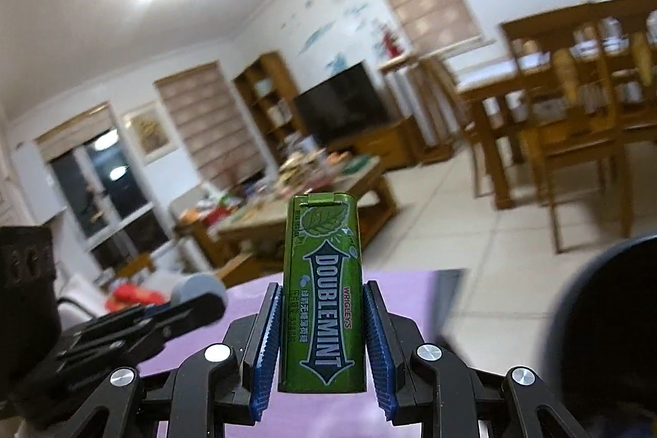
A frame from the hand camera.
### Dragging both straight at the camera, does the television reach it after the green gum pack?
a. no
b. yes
b

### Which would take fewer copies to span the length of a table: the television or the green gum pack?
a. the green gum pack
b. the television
b

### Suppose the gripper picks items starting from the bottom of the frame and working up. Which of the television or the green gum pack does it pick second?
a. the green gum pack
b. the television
b

